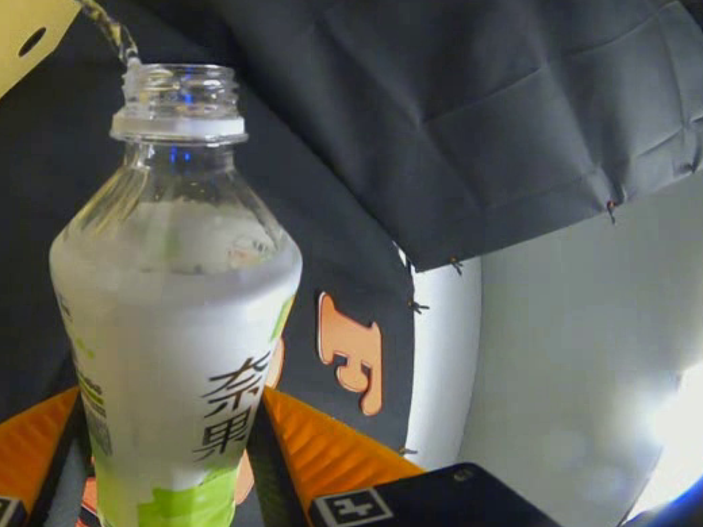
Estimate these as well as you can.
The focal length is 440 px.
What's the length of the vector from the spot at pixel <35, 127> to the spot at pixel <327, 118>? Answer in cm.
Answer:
65
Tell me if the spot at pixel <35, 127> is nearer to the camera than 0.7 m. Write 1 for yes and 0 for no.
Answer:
1
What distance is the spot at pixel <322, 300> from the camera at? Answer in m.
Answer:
0.87
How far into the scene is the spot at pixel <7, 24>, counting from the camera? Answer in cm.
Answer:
22
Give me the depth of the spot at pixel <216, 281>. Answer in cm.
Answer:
7
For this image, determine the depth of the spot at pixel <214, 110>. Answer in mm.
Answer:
75
